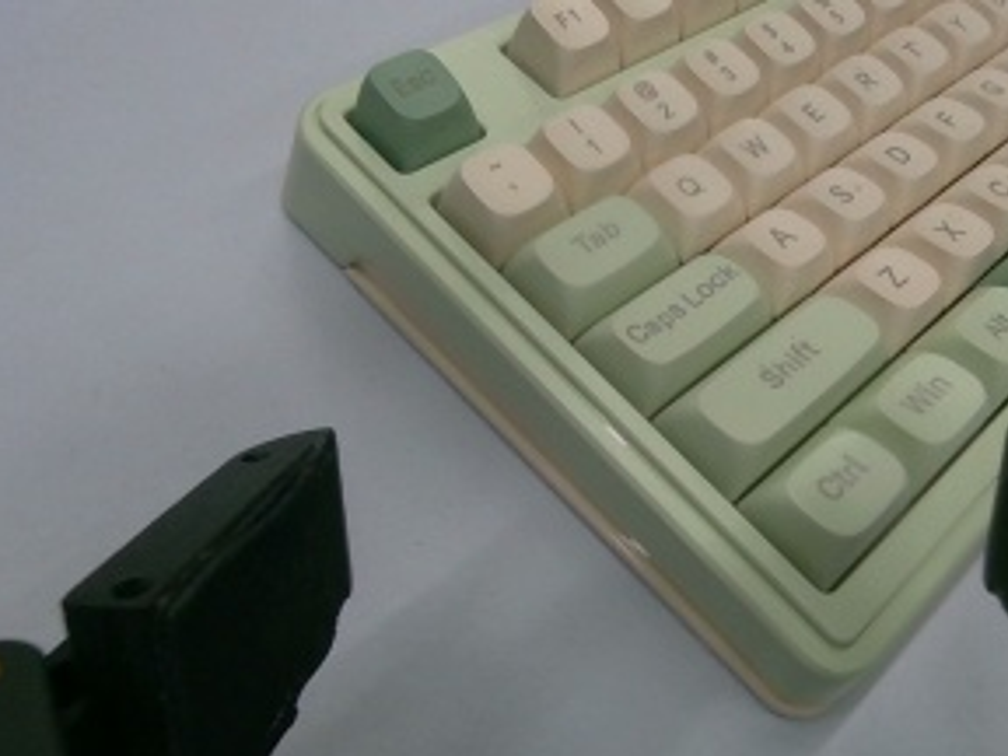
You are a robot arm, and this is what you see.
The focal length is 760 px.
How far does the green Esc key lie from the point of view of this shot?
It's 13.6 centimetres away.
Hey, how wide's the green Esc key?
About 2.0 centimetres, judging by the image.
